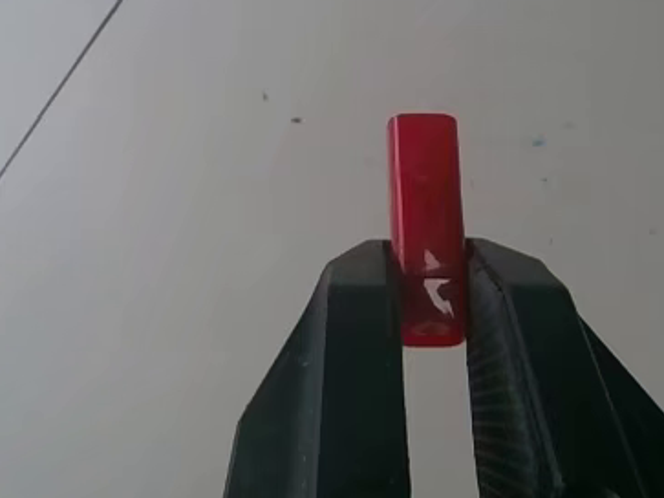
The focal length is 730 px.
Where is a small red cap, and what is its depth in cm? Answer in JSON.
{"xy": [427, 222], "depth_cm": 9.9}
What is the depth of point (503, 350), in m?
0.075
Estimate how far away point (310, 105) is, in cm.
23.7
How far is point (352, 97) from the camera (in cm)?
23.3
